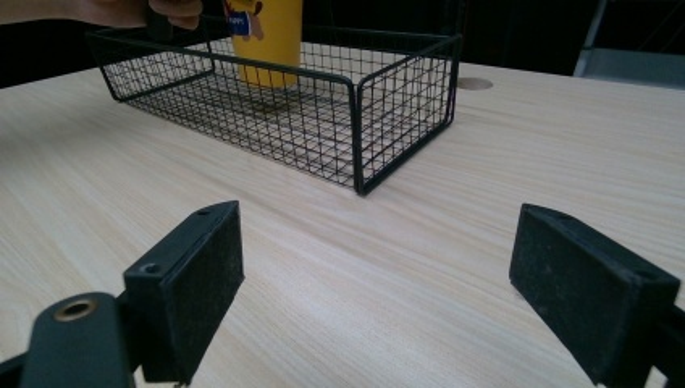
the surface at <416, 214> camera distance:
21.8 cm
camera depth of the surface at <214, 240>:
7.6 cm
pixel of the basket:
<356, 104>
